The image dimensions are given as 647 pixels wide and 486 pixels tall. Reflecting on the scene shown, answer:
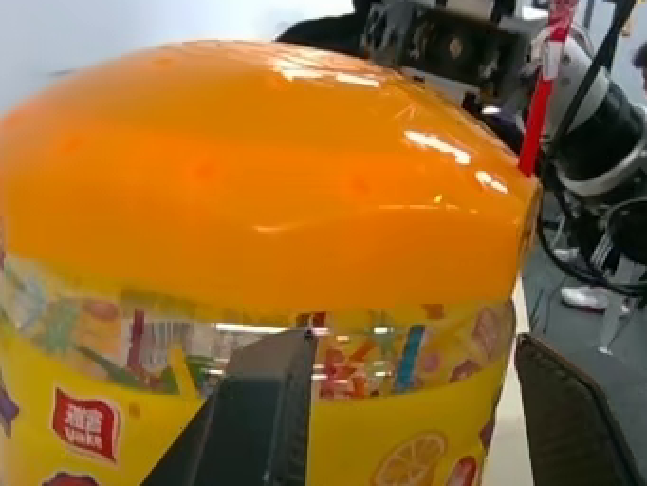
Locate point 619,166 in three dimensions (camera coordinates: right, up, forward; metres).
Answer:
(0.175, 0.045, 0.438)

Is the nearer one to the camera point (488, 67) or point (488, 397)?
point (488, 397)

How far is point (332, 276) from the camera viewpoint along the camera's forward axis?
129 mm

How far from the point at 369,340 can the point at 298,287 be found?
0.02 metres

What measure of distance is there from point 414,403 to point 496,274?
0.03 meters

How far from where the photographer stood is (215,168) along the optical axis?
0.427 ft

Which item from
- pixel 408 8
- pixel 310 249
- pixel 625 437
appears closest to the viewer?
pixel 625 437

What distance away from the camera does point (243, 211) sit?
127mm

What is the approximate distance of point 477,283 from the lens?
0.14 metres

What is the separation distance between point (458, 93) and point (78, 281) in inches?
7.75

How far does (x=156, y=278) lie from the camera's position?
0.437 ft

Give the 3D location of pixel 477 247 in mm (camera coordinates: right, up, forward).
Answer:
(28, -1, 135)

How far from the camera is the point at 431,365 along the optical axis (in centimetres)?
14.0

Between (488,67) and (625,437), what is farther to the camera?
(488,67)

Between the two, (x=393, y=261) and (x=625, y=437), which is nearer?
(x=625, y=437)

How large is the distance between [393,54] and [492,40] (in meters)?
0.04

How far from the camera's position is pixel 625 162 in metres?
0.44

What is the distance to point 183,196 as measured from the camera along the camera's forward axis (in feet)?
0.42

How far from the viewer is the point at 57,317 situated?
0.466ft

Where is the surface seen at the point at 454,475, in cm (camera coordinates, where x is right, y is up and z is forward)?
(2.8, -5.0, 15.5)

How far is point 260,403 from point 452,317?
0.07m

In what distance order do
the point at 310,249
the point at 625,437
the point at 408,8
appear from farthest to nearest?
the point at 408,8, the point at 310,249, the point at 625,437
